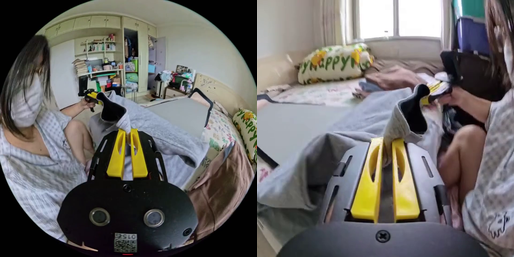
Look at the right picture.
For the spot at (353, 85) versus the spot at (369, 63), the deeper object is the spot at (369, 63).
Seen from the camera, the spot at (454, 147) lies at a depth of 0.488 m.
From where the picture was taken, the spot at (309, 135) is about 0.438 m away.
When the spot at (432, 113) and the spot at (295, 44) are compared by camera distance, the farther is the spot at (295, 44).
Along the camera's viewing axis, the spot at (349, 59) is 1.410 m out.
The actual distance between the spot at (432, 113) and the spot at (295, 44) is close to 2.612 m.
